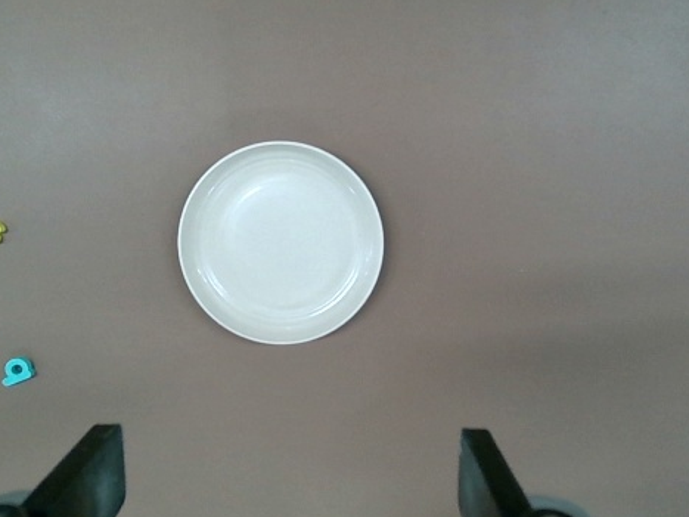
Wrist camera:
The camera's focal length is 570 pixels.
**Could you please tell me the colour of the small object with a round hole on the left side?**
The small object with a round hole is turquoise.

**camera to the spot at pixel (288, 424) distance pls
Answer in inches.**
23.8

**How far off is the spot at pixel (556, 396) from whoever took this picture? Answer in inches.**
23.8

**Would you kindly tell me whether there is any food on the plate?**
No, it's empty.

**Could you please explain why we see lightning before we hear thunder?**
Light travels much faster than sound, so the flash reaches us first.

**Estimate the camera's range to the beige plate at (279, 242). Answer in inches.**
22.4

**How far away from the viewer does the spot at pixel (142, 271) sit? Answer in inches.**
22.7

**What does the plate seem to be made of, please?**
Glazed ceramic, it seems.

